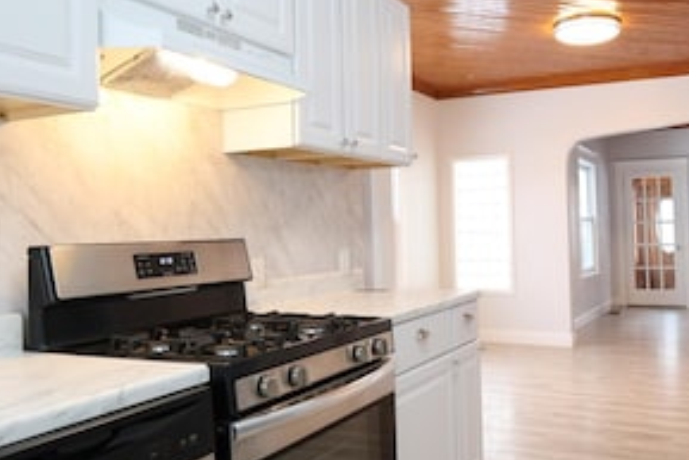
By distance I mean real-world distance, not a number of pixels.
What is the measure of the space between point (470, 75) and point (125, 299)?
4.66 m

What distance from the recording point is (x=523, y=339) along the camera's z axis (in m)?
6.57

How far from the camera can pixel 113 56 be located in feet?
6.06

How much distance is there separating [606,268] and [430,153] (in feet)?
11.8

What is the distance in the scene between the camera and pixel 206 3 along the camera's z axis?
197 cm

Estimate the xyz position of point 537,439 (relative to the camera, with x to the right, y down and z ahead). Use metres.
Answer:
(1.11, 1.19, 3.77)

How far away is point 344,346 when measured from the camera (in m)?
1.91

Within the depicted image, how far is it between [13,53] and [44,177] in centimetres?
51

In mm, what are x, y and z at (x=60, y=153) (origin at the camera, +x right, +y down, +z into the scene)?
(-764, -213, 2009)

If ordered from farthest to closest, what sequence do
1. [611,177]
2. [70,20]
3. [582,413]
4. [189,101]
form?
1. [611,177]
2. [582,413]
3. [189,101]
4. [70,20]

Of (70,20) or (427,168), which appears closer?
(70,20)

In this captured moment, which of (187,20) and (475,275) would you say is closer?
(187,20)

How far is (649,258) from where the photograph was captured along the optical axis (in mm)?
9238

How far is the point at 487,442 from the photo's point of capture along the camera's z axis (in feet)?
12.5

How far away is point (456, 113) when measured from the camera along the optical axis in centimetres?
695

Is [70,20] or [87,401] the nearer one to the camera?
[87,401]

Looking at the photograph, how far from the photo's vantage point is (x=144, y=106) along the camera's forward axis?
2280 millimetres

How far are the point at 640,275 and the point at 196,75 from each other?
28.6 feet

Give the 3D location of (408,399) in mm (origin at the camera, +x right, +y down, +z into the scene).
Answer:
(234, 580, 2346)

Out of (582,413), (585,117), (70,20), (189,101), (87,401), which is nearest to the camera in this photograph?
(87,401)

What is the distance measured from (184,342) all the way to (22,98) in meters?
0.69

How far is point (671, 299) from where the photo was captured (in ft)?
29.7

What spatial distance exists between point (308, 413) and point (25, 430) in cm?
70
